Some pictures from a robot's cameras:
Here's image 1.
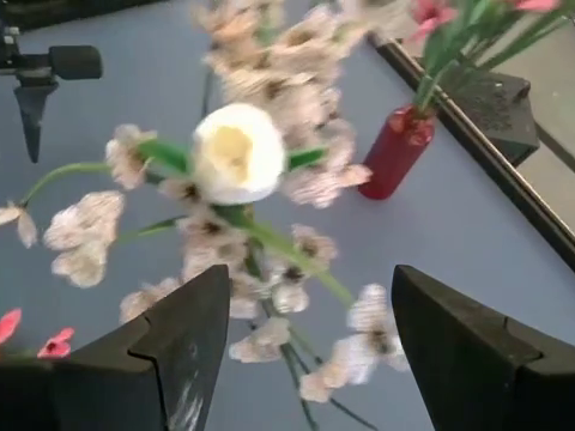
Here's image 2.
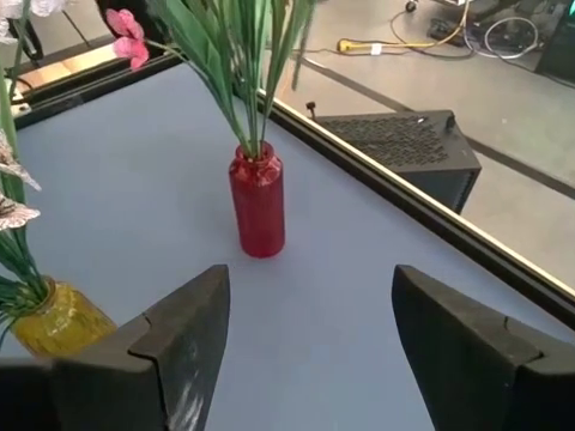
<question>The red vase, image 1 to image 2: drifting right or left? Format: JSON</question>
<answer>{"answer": "left"}</answer>
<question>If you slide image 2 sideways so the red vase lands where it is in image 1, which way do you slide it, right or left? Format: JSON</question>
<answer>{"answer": "right"}</answer>
